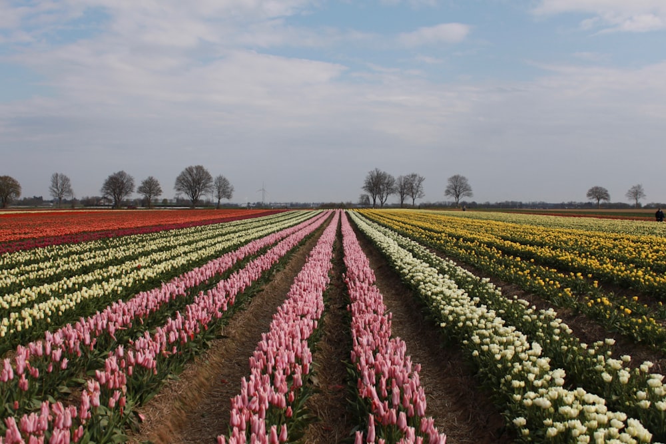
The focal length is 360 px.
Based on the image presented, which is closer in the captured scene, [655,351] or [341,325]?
[655,351]

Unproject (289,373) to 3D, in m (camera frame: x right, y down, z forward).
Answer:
(-0.56, 1.96, 4.66)

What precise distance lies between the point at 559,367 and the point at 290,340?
12.3 ft

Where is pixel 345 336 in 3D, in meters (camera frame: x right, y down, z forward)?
(0.25, 2.34, 7.37)

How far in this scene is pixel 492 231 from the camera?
24.0m

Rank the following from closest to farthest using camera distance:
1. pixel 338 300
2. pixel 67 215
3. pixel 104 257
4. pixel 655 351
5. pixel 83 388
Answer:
pixel 83 388 < pixel 655 351 < pixel 338 300 < pixel 104 257 < pixel 67 215

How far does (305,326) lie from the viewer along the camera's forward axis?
5863 mm

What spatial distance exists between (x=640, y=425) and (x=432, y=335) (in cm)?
433

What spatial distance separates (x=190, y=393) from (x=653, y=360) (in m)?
6.97

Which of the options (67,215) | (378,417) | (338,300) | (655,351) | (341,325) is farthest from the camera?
(67,215)

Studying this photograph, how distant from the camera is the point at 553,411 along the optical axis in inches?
138

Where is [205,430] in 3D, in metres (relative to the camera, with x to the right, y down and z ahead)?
(-1.56, 2.55, 4.40)

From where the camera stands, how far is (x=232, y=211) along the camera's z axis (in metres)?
72.1

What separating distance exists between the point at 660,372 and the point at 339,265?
10205mm

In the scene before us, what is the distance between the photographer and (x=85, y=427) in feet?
11.5

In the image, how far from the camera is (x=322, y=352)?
21.4 feet

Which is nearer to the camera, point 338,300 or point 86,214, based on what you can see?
point 338,300

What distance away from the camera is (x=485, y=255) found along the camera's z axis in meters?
14.8

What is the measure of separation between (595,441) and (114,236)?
25.2 metres

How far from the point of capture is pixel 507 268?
1225 cm

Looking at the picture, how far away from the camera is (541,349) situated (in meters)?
4.72

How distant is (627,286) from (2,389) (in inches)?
506

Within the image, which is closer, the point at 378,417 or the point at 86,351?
the point at 378,417
